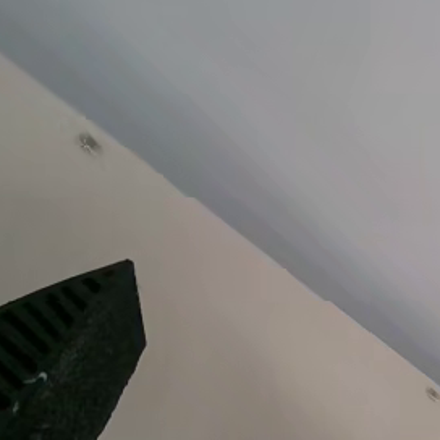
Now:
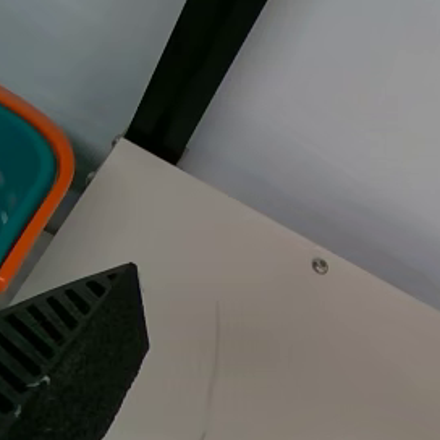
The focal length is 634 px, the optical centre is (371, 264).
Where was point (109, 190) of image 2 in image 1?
out of view
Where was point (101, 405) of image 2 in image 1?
on the gripper
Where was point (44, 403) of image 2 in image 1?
on the gripper
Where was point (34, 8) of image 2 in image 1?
out of view
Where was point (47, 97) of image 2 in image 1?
out of view
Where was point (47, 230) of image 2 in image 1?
out of view
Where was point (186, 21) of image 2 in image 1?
out of view
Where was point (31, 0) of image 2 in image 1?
out of view
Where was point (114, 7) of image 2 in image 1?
out of view
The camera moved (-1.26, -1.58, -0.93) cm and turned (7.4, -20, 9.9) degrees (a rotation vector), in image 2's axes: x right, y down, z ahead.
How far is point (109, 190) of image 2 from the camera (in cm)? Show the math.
Same point in image 1: out of view, so can't triangulate
Depth by eye ≈ 40.5 cm
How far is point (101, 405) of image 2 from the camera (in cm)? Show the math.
Same point in image 1: it moves with the camera, so can't triangulate
Depth by eye ≈ 11.1 cm
